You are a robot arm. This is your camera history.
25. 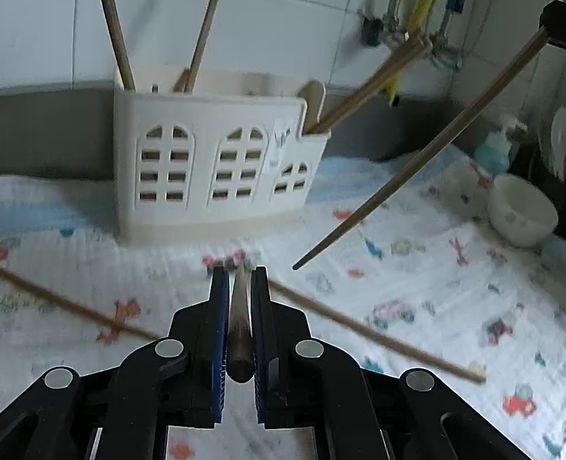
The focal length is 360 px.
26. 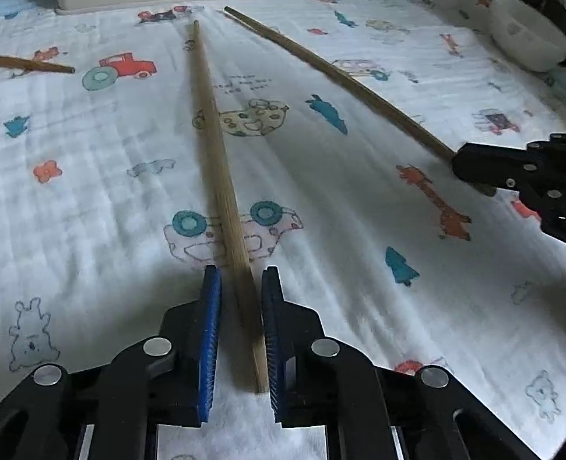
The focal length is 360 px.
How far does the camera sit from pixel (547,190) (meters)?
The photo places pixel (547,190) at a depth of 0.145 metres.
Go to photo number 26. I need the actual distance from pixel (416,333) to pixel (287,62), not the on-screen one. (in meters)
Straight-line distance, pixel (416,333) to pixel (287,62): 0.181 metres.
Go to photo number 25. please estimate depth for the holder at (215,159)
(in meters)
From the lens, the holder at (215,159) is about 0.274 metres away.
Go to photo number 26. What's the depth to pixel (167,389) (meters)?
Looking through the camera, pixel (167,389) is about 0.069 metres away.
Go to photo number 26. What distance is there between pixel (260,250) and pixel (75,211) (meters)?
Pixel (75,211) lies at a distance from pixel (260,250) of about 0.077 metres.
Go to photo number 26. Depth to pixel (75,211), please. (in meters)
The estimated depth of pixel (75,211) from the camera is 0.129 metres.
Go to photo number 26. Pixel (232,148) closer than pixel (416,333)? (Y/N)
N
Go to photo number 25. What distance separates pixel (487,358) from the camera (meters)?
The distance from the camera to pixel (487,358) comes out to 0.284 metres.
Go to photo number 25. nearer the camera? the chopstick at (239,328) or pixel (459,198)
Of the chopstick at (239,328) and pixel (459,198), the lower depth value goes to the chopstick at (239,328).
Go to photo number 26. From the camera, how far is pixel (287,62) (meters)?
Pixel (287,62) has a depth from the camera of 0.218 metres.
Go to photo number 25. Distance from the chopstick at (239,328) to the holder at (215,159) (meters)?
The distance separating the holder at (215,159) and the chopstick at (239,328) is roughly 0.197 metres.
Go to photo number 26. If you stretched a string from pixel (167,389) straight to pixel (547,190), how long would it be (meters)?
Pixel (547,190) lies at a distance from pixel (167,389) of about 0.182 metres.
